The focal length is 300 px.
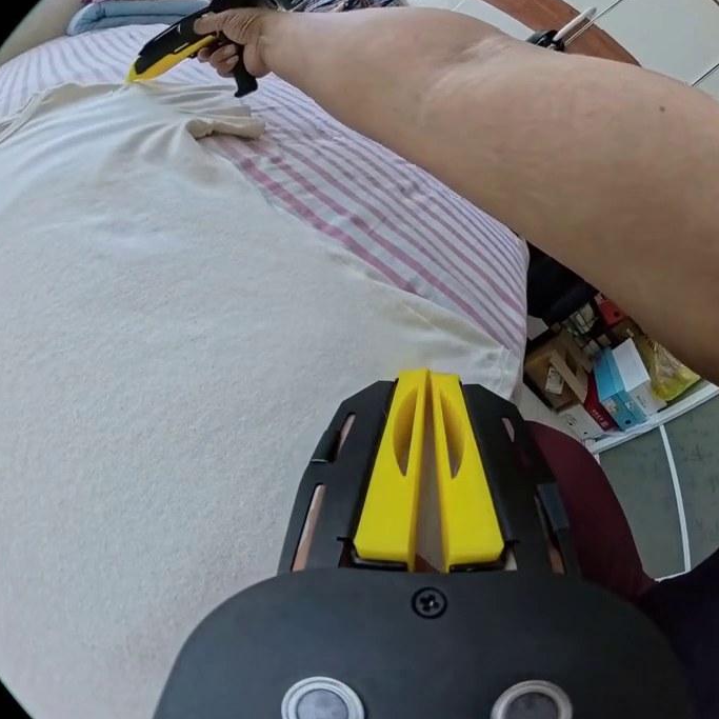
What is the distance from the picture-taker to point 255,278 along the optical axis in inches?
7.72

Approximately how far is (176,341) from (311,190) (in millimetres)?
232

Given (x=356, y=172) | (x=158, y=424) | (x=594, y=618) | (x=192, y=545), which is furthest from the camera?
(x=356, y=172)

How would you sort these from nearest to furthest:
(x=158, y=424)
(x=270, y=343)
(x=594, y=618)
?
(x=594, y=618) → (x=158, y=424) → (x=270, y=343)

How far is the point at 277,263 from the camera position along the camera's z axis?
0.211 m

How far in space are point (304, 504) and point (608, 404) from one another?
1.838 metres

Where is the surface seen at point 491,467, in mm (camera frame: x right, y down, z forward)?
(36, 30, 73)

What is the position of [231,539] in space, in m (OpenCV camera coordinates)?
(-0.059, 0.076, 0.111)

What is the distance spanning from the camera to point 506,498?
6.4cm

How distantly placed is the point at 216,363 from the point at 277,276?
80mm

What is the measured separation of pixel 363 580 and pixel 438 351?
7.72 inches

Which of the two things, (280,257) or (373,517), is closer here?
(373,517)

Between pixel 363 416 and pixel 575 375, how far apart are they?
72.29 inches

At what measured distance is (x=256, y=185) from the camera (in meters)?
0.262

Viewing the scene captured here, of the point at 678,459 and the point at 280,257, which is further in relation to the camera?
the point at 678,459

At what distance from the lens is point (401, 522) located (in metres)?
0.065

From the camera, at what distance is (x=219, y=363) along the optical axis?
0.508 feet

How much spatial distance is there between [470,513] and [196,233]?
0.235m

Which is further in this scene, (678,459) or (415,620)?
(678,459)

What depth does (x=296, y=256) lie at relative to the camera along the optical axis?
222 mm

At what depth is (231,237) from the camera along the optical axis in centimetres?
20.6

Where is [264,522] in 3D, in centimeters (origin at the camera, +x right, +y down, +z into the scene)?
(-4.6, 7.2, 12.1)

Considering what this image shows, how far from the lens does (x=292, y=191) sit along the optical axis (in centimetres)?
28.3
